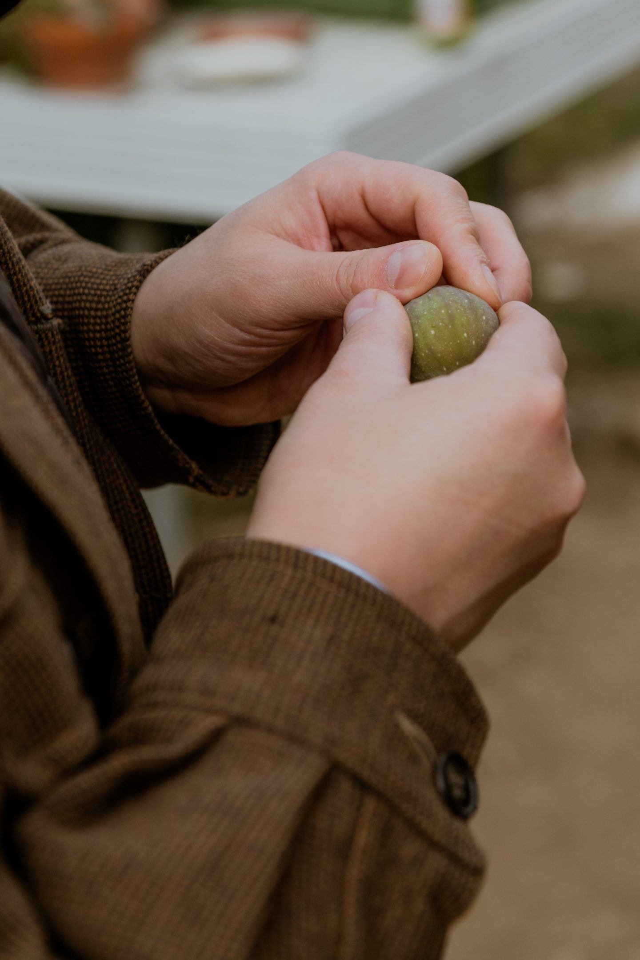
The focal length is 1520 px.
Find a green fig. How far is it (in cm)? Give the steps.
Location: (448, 330)
Edge pixels: (411, 377), (477, 297)
Size in pixels = sqrt((477 - 411)^2 + (377 - 297)^2) = 104 px
True size: about 4.4 cm
Depth = focal length * true size / size in pixels = 1520 * 4.4 / 104 = 64.3 cm
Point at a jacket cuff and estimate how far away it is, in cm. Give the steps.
Location: (322, 671)
Edge pixels: (180, 582), (474, 763)
Size in pixels = sqrt((474 - 180)^2 + (763 - 582)^2) = 345 px
True size: about 11.2 cm
Depth = focal length * true size / size in pixels = 1520 * 11.2 / 345 = 49.3 cm
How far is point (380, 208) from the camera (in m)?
0.683
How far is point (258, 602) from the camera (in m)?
0.497
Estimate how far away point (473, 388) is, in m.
0.537
